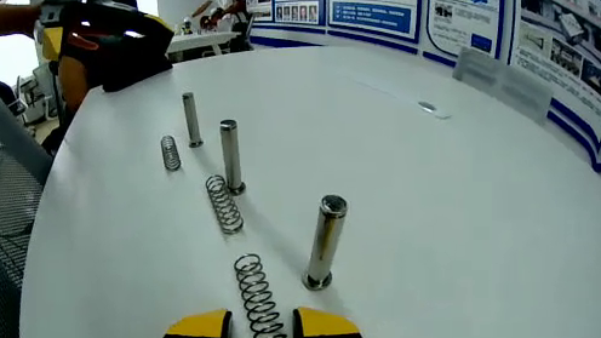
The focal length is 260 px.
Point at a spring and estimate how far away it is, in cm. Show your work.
Pixel: (259, 297)
Edge pixels: (242, 305), (273, 297)
Span in the image = sqrt((273 - 242)**2 + (305 - 297)**2) = 32 px
Physical span ~ 1.7 cm
Depth = focal length * physical span / span in the image = 260 * 1.7 / 32 = 13.8 cm
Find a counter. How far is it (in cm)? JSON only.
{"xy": [453, 255], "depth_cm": 13.9}
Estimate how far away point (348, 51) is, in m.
0.889
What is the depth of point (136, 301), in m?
0.125
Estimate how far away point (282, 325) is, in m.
0.115
